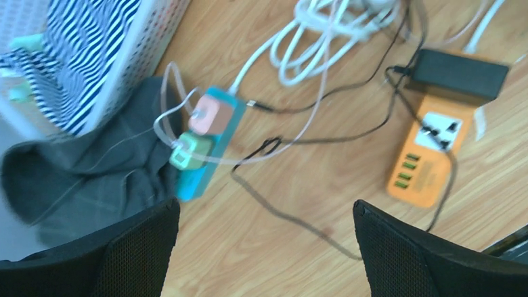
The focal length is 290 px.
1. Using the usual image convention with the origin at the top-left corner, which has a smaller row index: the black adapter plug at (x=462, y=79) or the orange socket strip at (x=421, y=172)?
the black adapter plug
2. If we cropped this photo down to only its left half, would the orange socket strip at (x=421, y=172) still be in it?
no
